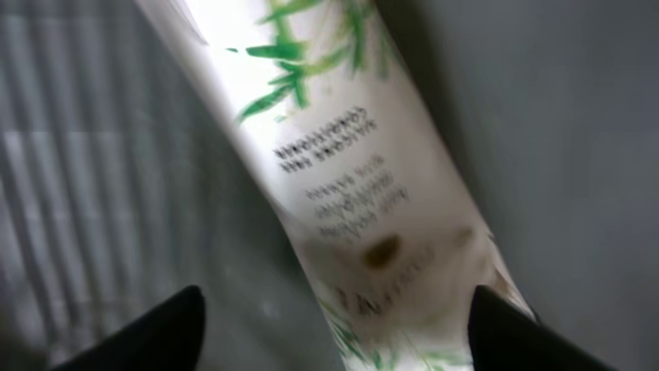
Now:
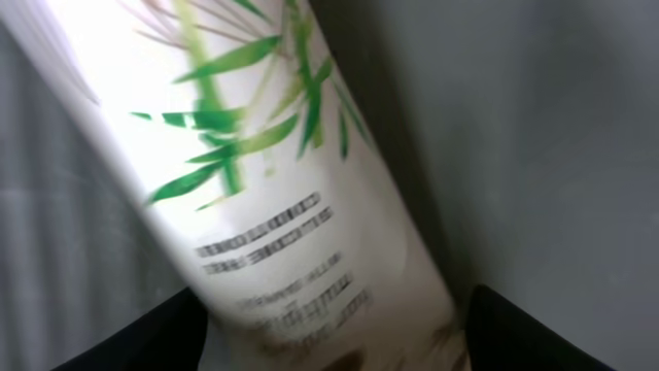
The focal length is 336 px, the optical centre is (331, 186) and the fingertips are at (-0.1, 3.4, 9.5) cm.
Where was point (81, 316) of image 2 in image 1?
[163, 231]
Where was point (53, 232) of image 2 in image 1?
[138, 164]
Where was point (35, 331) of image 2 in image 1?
[131, 243]
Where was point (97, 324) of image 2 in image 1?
[175, 236]
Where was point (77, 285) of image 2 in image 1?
[158, 206]
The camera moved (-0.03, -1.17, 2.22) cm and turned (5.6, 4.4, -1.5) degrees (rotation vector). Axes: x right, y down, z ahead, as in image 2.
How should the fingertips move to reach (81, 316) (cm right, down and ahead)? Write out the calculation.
Match in image 1: (163, 231)
Lens distortion: small
Corrected for the turn = (163, 231) rotated by (-5.6, -4.4, 1.5) degrees = (124, 263)
Disparity in y = 263 - 316 = -53 px
Pixels from centre = 263 - 186 = 77 px
Depth = (focal length * move down - pixels from centre * move ahead) / disparity = (336 * (-1.17) - 77 * 2.22) / (-53) = (-393.12 - 170.94) / (-53) = -564.06 / (-53) = 10.6 cm
Right of the camera ~ -8.0 cm
Down from the camera ~ 4.2 cm
From the fingertips = (right, down, depth) - fingertips = (-8.0, 4.2, 10.6) - (-0.1, 3.4, 9.5) = (-7.9, 0.8, 1.1) cm
Between the fingers? no
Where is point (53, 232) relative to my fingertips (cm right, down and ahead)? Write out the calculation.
Match in image 1: (138, 164)
Lens distortion: small
Corrected for the turn = (138, 164) rotated by (-5.6, -4.4, 1.5) degrees = (103, 191)
Disparity in x = 103 - 53 = 50 px
Pixels from centre = 103 - 331 = -228 px
Depth = (focal length * move right - pixels from centre * move ahead) / disparity = (336 * (-0.03) - (-228) * 2.22) / 50 = (-10.08 - (-506.16)) / 50 = 496.08 / 50 = 9.9 cm
Right of the camera = (x - centre x) * depth / focal length = (53 - 331) * 9.9 / 336 = -8.2 cm
Down from the camera = (y - centre y) * depth / focal length = (232 - 186) * 9.9 / 336 = 1.4 cm
From the fingertips = (right, down, depth) - fingertips = (-8.2, 1.4, 9.9) - (-0.1, 3.4, 9.5) = (-8.1, -2.0, 0.4) cm
Between the fingers? no
